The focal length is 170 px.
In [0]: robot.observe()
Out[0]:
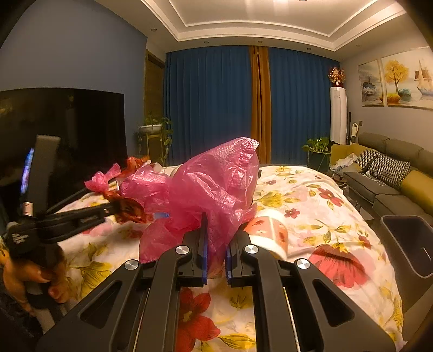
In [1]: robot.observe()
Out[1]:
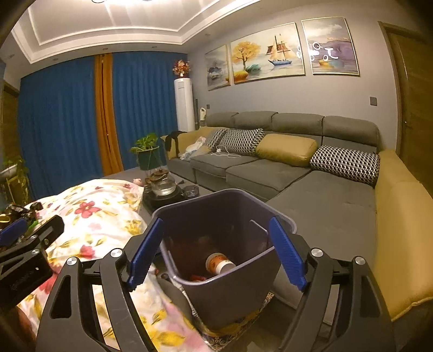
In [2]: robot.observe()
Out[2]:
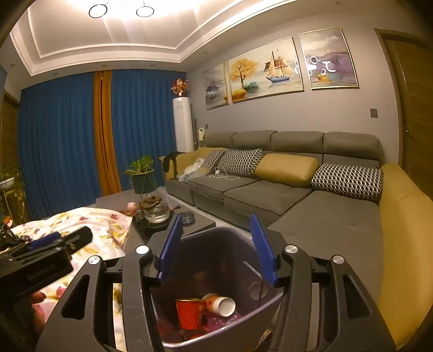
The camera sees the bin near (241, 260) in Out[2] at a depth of 0.3 m.
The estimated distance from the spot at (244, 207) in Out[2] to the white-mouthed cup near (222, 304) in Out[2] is 1.0 m.
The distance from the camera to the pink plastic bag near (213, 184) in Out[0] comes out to 0.1 m.
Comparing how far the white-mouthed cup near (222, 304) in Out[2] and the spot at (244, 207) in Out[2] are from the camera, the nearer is the white-mouthed cup near (222, 304) in Out[2].
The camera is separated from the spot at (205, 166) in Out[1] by 1.8 m.
